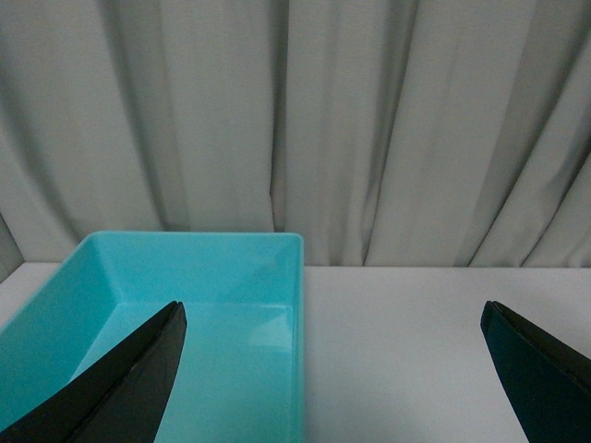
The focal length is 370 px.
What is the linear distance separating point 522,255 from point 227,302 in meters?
0.416

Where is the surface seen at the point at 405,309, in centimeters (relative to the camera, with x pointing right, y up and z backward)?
(13.9, -10.4, -46.1)

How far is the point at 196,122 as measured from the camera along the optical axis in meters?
0.400

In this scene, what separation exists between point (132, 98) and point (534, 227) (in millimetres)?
527

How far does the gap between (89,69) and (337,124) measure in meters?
0.264

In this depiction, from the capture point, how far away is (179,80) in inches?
14.82

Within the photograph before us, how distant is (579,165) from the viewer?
447 mm

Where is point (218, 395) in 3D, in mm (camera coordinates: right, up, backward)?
(-75, -164, -356)

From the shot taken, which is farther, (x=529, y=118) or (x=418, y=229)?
(x=418, y=229)

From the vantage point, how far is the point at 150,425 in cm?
8.2

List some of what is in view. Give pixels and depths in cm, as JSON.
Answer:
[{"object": "open teal bin", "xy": [138, 276], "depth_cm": 44.1}, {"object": "curtain", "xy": [369, 120], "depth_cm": 40.8}]

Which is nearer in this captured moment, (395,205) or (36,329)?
(36,329)

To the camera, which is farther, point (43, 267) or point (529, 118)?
point (43, 267)

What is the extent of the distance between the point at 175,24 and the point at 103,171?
7.59 inches

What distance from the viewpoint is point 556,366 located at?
7.5 cm

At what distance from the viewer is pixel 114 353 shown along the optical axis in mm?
76

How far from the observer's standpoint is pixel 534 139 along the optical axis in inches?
16.93

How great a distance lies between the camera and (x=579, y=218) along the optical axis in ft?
1.555
